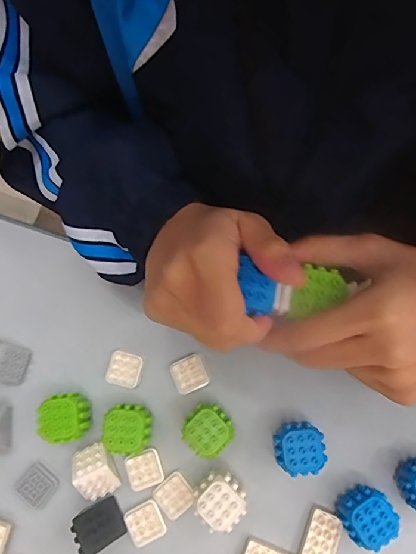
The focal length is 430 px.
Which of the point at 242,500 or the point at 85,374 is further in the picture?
the point at 85,374

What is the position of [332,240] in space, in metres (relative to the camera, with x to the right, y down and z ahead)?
(0.074, -0.021, 0.257)

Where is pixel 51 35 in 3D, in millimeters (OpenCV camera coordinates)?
(-113, -174, 313)

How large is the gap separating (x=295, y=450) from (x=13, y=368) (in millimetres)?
240

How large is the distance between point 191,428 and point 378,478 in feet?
0.53

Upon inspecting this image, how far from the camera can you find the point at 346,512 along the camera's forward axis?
12.59 inches

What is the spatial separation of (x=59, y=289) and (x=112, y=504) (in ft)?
0.60

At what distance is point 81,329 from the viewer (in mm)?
380

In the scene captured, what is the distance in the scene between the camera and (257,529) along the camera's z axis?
346 millimetres

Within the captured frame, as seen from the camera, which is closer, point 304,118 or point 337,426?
point 304,118

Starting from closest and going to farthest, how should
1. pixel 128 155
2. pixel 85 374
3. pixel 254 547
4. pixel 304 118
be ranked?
pixel 304 118 → pixel 128 155 → pixel 254 547 → pixel 85 374

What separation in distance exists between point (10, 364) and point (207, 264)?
0.23 m

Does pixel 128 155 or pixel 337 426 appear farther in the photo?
pixel 337 426

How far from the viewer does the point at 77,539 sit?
321mm

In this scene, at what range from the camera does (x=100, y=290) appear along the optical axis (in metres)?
0.38

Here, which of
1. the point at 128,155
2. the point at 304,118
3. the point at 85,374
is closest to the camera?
the point at 304,118

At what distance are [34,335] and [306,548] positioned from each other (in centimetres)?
28.2

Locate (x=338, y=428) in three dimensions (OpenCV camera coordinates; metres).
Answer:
(0.108, 0.125, 0.357)

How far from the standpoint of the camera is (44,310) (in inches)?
15.21

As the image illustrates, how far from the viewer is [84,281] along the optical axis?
0.38m

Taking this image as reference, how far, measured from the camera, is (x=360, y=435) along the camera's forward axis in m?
0.36

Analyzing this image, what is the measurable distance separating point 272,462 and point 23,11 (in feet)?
1.26

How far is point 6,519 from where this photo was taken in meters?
0.34
